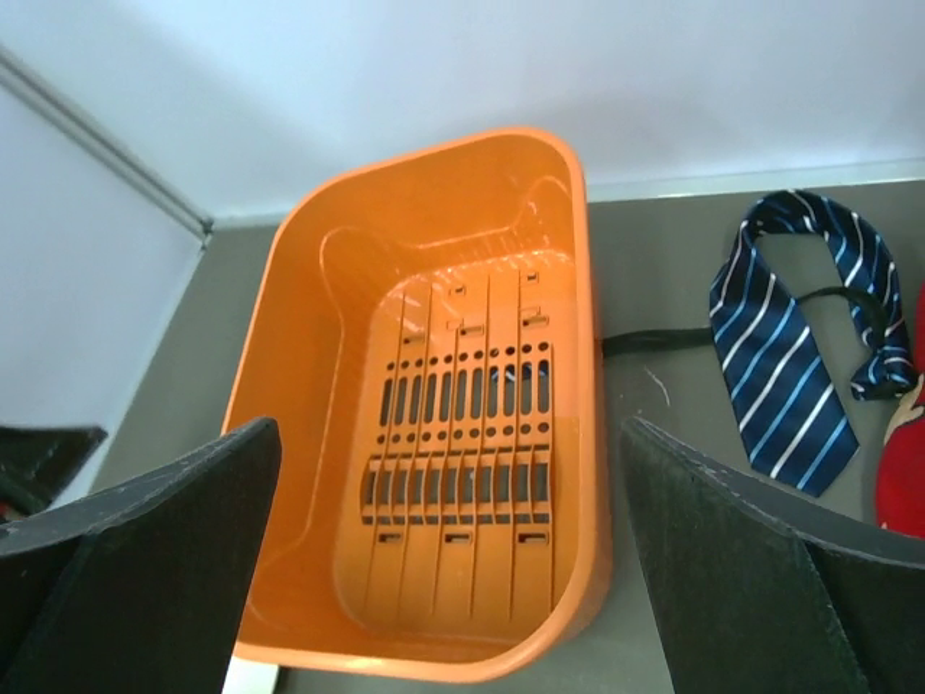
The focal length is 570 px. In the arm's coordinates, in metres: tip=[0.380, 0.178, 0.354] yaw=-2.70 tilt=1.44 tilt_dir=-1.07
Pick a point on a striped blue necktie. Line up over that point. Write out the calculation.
Striped blue necktie: pixel (798, 437)
Where the gripper would land: (586, 556)
Gap right in the image ≈ 0.135 m
Gap up in the image ≈ 0.103 m
Image right, in the arm's axes = (cos(yaw), sin(yaw)) = (cos(-2.70), sin(-2.70)) = (-0.904, -0.427)
Image up, in the arm's axes = (-sin(yaw), cos(yaw)) = (0.427, -0.904)
Move = gap right × image right + gap up × image up = 0.135 × (-0.904, -0.427) + 0.103 × (0.427, -0.904) = (-0.078, -0.151) m
New position = tip + move = (0.380, 0.178) + (-0.078, -0.151) = (0.302, 0.027) m
Distance to move = √((-0.078)² + (-0.151)²) = 0.170 m
Lined up to begin with (within 0.02 m)? 0.170 ≥ 0.02, so no
